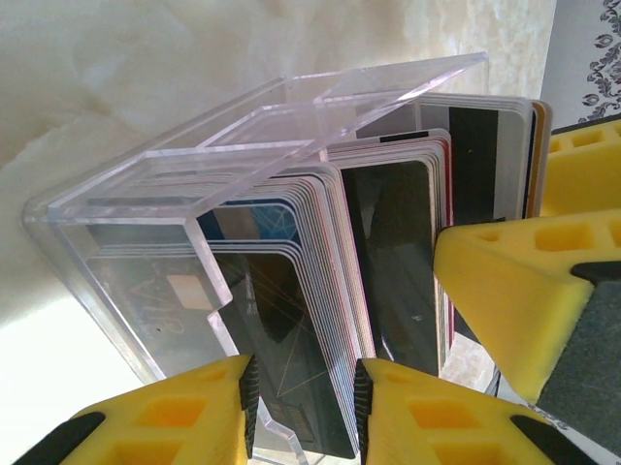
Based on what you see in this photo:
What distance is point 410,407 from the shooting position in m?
0.068

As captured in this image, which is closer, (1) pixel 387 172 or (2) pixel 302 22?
(1) pixel 387 172

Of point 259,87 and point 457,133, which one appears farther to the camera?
point 259,87

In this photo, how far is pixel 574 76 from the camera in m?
0.425

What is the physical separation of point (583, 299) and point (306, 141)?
6.1cm

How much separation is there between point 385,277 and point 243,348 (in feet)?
0.140

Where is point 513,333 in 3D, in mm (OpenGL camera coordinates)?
(45, -21, -81)

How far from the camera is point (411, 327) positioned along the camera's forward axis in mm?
114

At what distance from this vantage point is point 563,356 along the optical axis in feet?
0.242

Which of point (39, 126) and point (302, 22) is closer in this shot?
point (39, 126)

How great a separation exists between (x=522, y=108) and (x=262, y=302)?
7.3 cm

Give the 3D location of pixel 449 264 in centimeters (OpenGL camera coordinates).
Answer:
(3.7, -0.7, -9.6)

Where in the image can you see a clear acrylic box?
(291, 107)

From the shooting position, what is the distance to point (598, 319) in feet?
0.220

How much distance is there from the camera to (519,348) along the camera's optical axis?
0.264ft

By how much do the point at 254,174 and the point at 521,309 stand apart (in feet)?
0.201

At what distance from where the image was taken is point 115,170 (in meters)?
0.098

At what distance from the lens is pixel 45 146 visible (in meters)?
0.088
